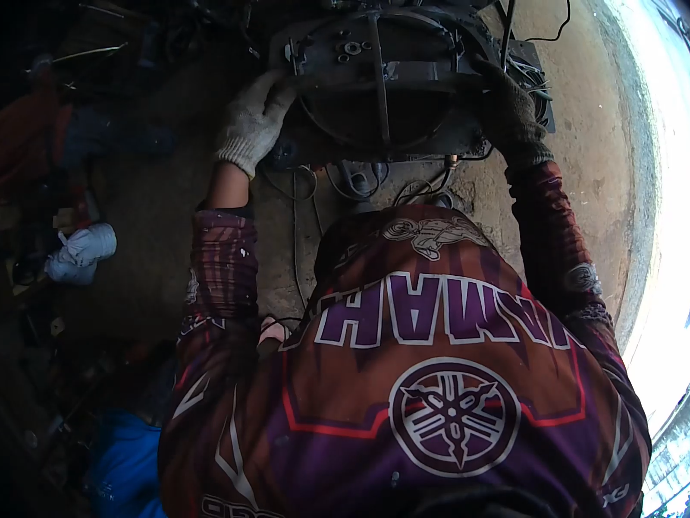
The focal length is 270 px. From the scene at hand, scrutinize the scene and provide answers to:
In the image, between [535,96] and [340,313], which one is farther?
[535,96]

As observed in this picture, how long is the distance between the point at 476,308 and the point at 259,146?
0.982 feet

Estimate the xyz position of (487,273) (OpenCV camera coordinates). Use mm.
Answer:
(141, 14, 237)

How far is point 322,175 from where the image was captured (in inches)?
46.85

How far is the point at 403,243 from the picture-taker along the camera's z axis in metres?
0.261

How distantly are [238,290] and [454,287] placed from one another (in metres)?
0.247

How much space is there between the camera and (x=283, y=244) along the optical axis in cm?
134.6

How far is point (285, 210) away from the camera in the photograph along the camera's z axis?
1293mm

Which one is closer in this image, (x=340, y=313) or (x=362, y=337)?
(x=362, y=337)

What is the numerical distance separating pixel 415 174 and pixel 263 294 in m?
1.048

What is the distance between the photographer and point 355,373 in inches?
6.68

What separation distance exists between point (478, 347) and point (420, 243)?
0.383 feet

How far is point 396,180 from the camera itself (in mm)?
1193

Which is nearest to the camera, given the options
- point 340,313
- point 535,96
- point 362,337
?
point 362,337

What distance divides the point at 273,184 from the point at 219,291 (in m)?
1.073

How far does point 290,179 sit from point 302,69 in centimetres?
92.8

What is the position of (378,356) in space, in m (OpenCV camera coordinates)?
(0.024, 0.071, 0.184)

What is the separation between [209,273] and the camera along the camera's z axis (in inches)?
11.19

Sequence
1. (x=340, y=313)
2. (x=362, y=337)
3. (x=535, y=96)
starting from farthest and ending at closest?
(x=535, y=96), (x=340, y=313), (x=362, y=337)

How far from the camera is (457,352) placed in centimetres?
17.7

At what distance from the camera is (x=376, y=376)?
0.548ft

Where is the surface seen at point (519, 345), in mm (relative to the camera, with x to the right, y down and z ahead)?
(138, 68, 170)
